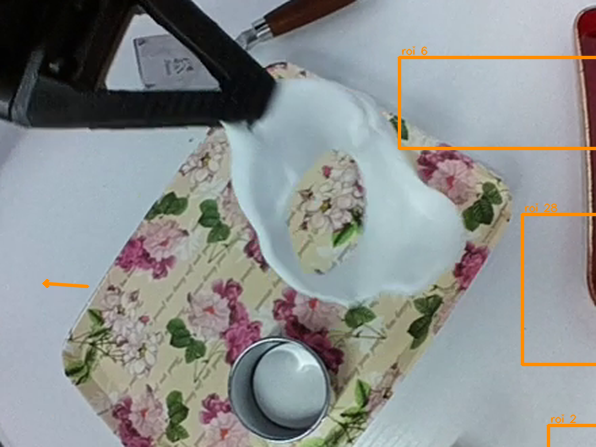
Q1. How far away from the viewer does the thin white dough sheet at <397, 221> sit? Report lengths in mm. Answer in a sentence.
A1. The distance between the camera and the thin white dough sheet at <397, 221> comes out to 180 millimetres.

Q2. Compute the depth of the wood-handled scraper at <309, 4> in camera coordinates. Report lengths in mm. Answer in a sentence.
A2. Measured from the camera, the wood-handled scraper at <309, 4> is 347 millimetres away.

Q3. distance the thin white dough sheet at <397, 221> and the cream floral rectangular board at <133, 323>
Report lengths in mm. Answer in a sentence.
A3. Taking depth into account, the thin white dough sheet at <397, 221> and the cream floral rectangular board at <133, 323> are 232 millimetres apart.

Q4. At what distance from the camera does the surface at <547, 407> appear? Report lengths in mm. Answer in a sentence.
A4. The surface at <547, 407> appears at a camera distance of 238 millimetres.

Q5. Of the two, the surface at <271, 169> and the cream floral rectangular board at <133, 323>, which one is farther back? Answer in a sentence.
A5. Of the surface at <271, 169> and the cream floral rectangular board at <133, 323>, the camera is farther from the cream floral rectangular board at <133, 323>.

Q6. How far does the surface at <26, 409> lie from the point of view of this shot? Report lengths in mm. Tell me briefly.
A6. The surface at <26, 409> is at a depth of 341 millimetres.

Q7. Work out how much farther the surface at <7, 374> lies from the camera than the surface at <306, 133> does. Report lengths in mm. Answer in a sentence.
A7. The difference in camera distance, the surface at <7, 374> minus the surface at <306, 133>, is 198 millimetres.

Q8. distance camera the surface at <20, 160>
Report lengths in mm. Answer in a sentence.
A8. The estimated depth of the surface at <20, 160> from the camera is 426 millimetres.

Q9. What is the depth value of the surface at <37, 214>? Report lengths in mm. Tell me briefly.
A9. The surface at <37, 214> is at a depth of 395 millimetres.

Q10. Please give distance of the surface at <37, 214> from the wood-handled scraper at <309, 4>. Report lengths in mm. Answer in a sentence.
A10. The vector from the surface at <37, 214> to the wood-handled scraper at <309, 4> has a length of 307 millimetres.

